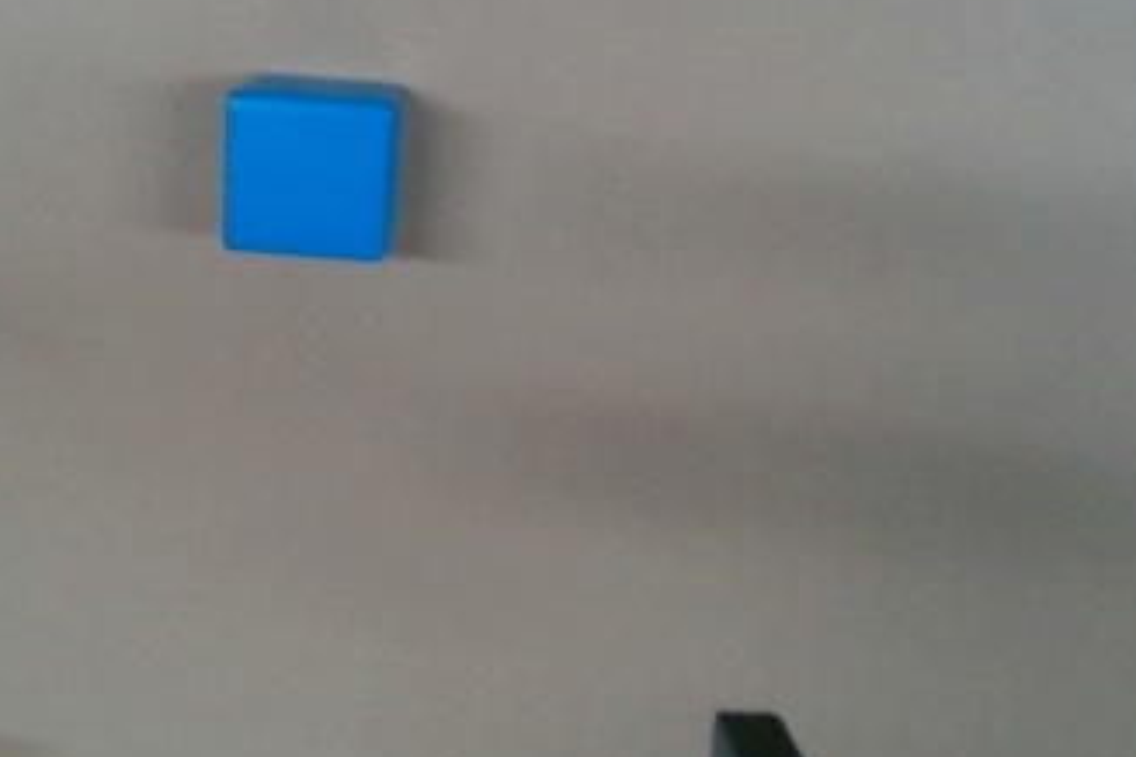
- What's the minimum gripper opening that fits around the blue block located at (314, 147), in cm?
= 5.0
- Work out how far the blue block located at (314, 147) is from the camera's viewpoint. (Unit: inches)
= 15.9
